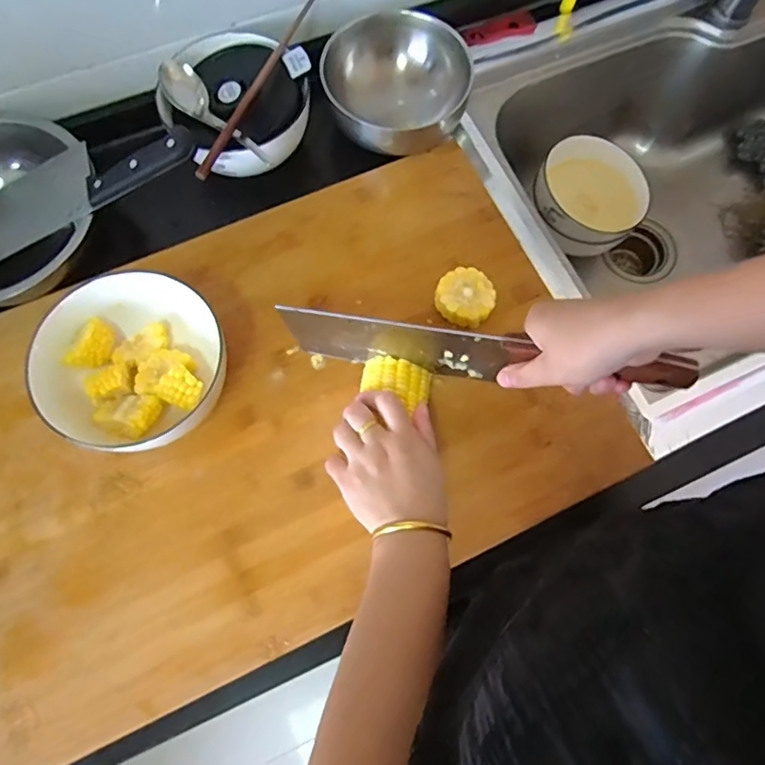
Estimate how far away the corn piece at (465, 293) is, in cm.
52.4
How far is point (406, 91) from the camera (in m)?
0.532
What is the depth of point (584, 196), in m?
0.698
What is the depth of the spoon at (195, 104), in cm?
53.1
